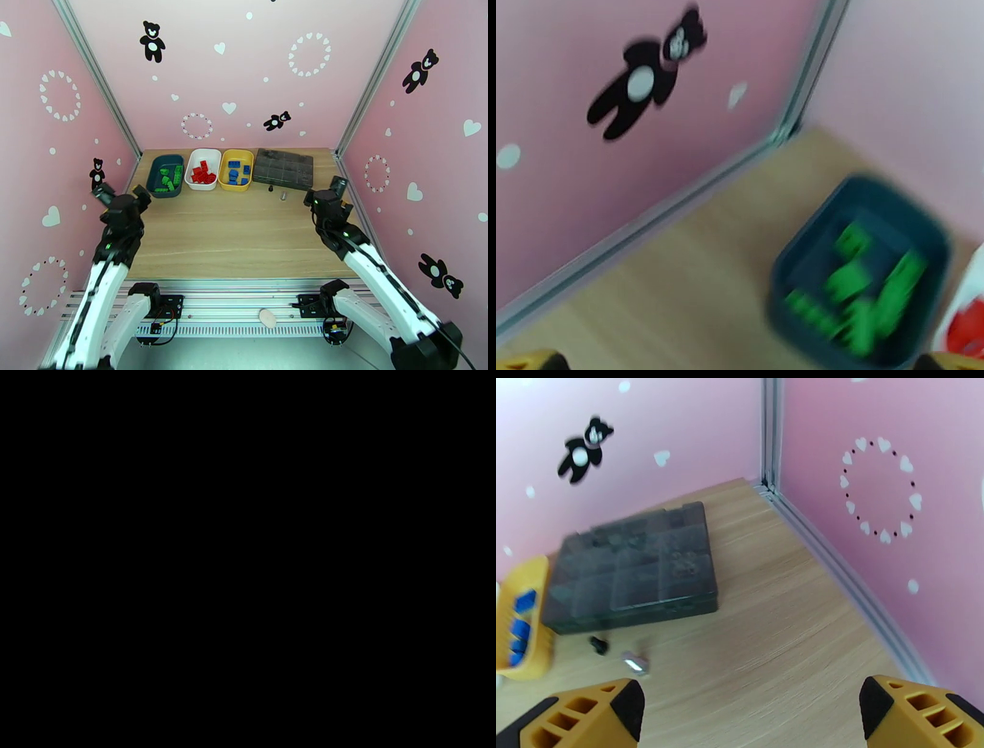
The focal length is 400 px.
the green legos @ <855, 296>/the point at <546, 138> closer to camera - the point at <546, 138>
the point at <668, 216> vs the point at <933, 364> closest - the point at <933, 364>
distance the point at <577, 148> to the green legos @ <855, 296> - 32 centimeters
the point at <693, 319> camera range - 37 centimeters
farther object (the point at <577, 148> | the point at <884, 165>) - the point at <884, 165>
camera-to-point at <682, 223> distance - 44 centimeters
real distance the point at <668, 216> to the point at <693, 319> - 16 centimeters
